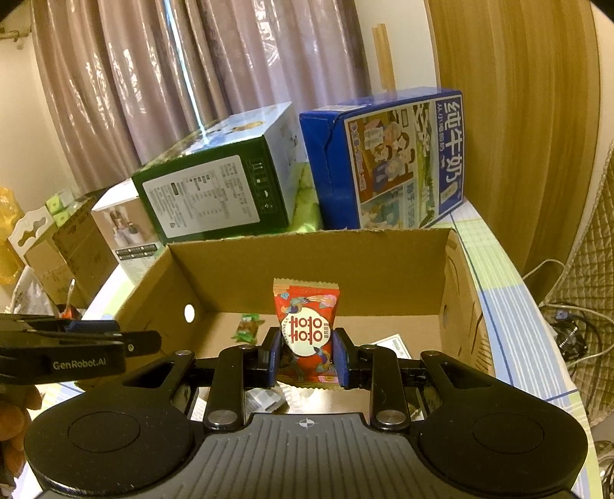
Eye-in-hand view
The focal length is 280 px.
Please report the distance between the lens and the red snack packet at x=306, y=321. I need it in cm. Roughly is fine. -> 15
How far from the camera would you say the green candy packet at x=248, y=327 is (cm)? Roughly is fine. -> 37
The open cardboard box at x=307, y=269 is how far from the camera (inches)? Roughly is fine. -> 12
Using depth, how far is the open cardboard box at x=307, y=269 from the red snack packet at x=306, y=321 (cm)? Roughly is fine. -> 17
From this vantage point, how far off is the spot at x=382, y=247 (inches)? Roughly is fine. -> 11
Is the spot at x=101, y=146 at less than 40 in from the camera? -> no
